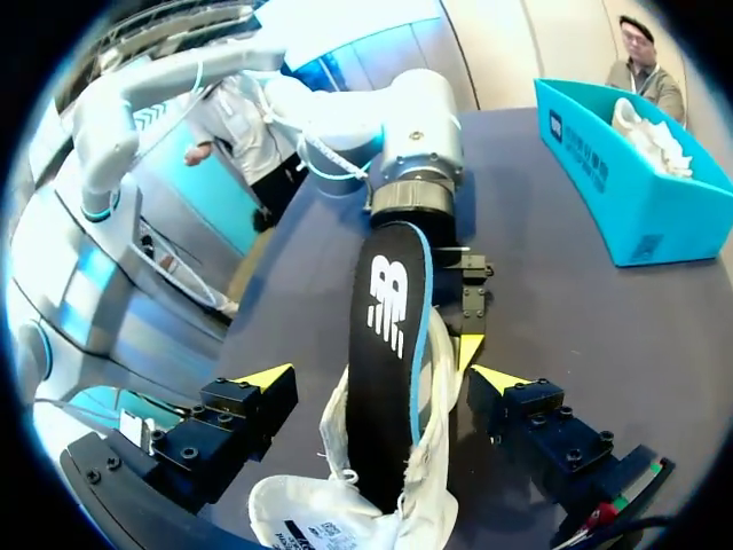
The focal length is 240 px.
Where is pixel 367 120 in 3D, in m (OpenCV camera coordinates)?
(-0.019, -0.198, 0.249)

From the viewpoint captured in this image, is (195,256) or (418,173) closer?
(418,173)

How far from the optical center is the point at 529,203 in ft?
0.98

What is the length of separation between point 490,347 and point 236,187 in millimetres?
2677

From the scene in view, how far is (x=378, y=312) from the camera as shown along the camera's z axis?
145mm

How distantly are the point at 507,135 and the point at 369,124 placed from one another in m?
0.37

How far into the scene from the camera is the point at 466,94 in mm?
1227

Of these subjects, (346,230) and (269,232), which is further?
(269,232)

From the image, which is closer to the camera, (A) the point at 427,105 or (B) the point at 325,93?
(A) the point at 427,105

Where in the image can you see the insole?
[389,311]

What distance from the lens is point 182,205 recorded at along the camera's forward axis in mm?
1546

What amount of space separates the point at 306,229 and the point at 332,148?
0.842ft

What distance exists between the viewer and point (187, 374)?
0.50 metres

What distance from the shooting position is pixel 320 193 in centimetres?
56.2

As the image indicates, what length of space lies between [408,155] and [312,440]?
33.4 cm

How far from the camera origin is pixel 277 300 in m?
0.39

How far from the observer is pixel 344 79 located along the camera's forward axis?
1.40m

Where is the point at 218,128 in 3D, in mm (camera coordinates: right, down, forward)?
(-744, -691, 733)
